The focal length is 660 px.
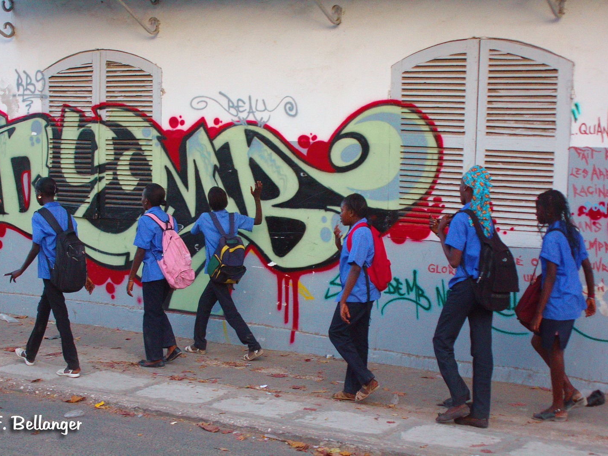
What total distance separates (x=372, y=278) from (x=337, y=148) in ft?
6.97

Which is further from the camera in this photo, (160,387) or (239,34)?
(239,34)

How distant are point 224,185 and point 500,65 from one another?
10.8ft

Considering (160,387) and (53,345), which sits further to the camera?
(53,345)

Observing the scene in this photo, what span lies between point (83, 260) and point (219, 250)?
1386mm

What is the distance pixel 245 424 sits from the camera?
518 cm

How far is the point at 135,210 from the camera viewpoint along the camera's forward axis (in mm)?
8340

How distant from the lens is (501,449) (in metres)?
4.67

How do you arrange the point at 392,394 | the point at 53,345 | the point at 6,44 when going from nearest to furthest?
the point at 392,394 < the point at 53,345 < the point at 6,44

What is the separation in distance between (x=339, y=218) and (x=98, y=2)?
170 inches

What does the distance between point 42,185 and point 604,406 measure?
5.37m

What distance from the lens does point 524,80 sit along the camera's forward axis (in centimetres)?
639

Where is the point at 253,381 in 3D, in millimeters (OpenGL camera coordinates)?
(-485, -1473, -6374)

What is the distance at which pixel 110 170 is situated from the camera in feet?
27.8

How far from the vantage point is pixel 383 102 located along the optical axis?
6945 millimetres

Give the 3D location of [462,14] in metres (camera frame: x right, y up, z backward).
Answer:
(1.57, 2.10, -6.59)

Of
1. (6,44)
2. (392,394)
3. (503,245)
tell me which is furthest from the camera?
(6,44)

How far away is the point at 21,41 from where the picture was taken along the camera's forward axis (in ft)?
29.4

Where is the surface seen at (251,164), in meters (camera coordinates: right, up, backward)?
(-0.60, 0.73, -7.60)

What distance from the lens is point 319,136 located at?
7255 millimetres

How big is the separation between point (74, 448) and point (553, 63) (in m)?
5.27

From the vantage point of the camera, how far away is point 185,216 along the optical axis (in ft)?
26.2

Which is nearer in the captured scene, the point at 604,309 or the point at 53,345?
the point at 604,309
